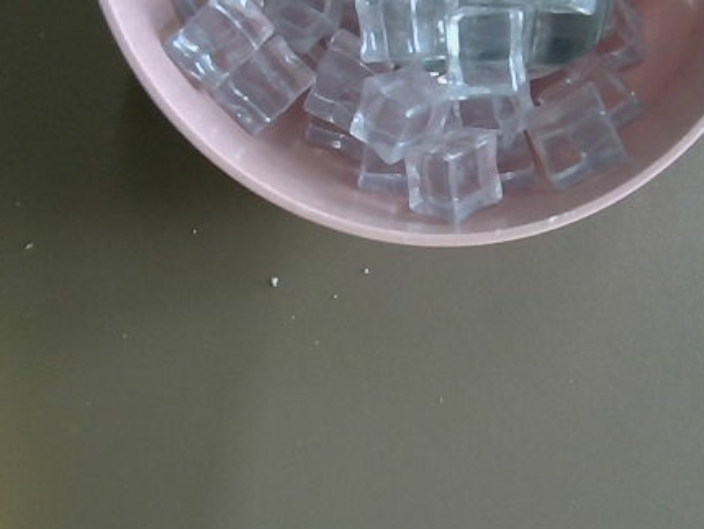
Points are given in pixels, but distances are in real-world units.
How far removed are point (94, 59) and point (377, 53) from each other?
0.135 metres

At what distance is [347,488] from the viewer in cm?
31.8

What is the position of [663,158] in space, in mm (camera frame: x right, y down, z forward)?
(88, -30, 208)

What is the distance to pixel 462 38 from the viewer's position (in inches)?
8.58

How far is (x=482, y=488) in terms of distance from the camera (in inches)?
12.49

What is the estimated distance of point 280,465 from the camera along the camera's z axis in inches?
12.49

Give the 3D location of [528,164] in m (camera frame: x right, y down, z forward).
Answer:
(0.057, -0.032, 0.241)

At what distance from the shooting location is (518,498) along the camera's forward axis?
317 mm

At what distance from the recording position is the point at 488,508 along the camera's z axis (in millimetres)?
318

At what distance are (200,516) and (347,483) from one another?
0.062 metres

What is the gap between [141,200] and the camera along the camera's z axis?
30.7 centimetres

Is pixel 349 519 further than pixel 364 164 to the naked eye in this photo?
Yes

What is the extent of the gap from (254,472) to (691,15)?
23.8 cm

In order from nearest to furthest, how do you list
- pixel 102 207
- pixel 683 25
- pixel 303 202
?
pixel 303 202 → pixel 683 25 → pixel 102 207

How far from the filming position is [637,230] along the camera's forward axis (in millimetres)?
306

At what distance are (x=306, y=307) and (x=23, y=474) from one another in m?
0.134

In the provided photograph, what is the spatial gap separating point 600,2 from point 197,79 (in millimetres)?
123

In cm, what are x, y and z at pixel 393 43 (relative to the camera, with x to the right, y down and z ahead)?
(1.2, -6.6, 22.3)

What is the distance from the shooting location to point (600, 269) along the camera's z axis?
308mm

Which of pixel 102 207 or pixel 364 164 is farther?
pixel 102 207

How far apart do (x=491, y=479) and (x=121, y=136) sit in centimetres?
20.6

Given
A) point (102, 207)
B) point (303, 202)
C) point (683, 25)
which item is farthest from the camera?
point (102, 207)

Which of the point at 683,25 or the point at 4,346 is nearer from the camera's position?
the point at 683,25
